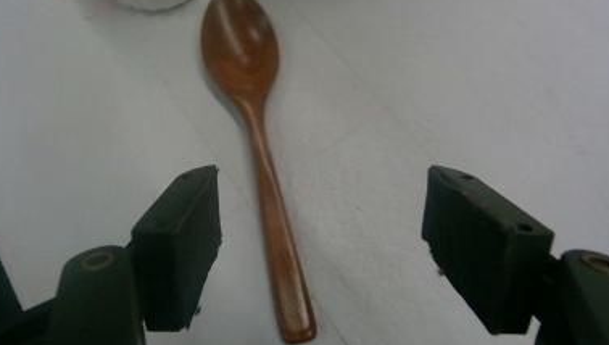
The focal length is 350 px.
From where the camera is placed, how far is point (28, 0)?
0.203 m

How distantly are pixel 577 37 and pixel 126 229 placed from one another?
282mm

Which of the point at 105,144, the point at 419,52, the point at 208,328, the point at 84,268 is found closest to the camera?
the point at 84,268

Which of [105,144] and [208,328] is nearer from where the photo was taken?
[208,328]

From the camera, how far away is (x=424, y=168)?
186 millimetres

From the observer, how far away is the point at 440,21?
0.217 m

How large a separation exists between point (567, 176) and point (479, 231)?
152 mm

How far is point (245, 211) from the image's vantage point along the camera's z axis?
0.565 ft

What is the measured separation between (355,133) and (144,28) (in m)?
0.138

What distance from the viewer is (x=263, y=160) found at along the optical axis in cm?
17.4

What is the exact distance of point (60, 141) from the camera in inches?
6.94

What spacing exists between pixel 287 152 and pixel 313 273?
0.203 ft

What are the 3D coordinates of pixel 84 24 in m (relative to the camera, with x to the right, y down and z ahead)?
(-0.130, -0.087, 0.200)

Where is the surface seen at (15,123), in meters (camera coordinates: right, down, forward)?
(-0.153, -0.026, 0.178)

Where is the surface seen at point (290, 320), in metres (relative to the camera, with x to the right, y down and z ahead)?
(-0.006, 0.064, 0.152)

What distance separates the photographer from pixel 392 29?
21.3 centimetres

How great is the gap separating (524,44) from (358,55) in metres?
0.103

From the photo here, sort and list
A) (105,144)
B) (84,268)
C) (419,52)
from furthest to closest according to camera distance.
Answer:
(419,52)
(105,144)
(84,268)

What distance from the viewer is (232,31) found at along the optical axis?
7.09 inches

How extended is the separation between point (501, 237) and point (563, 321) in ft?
0.055

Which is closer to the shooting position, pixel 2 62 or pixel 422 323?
pixel 422 323

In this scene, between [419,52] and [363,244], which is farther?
[419,52]

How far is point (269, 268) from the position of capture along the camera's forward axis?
0.538 ft
